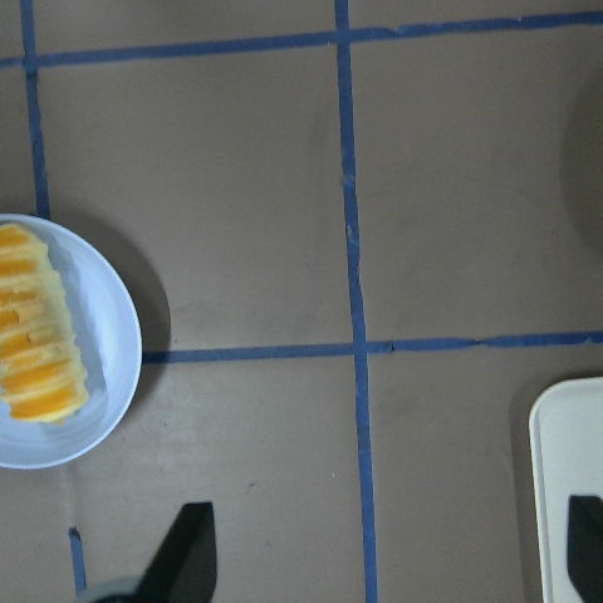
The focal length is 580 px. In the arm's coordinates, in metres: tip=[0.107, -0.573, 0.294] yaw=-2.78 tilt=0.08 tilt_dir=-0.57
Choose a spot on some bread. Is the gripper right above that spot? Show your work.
Bread: pixel (13, 292)
Going straight down, the gripper lands at: (381, 360)
Error right in the image ≈ -0.268 m
Error up in the image ≈ 0.062 m
Image right, in the arm's axes = (cos(yaw), sin(yaw)) = (cos(-2.78), sin(-2.78)) = (-0.935, -0.354)
Image up, in the arm's axes = (-sin(yaw), cos(yaw)) = (0.354, -0.935)
Move = error right · image right + error up · image up = -0.268 · (-0.935, -0.354) + 0.062 · (0.354, -0.935) = (0.273, 0.037) m
New position = tip + move = (0.107, -0.573) + (0.273, 0.037) = (0.380, -0.536) m
Length of the move = √(0.273² + 0.037²) = 0.275 m
Lined up (within 0.02 m)? 0.275 ≥ 0.02, so no
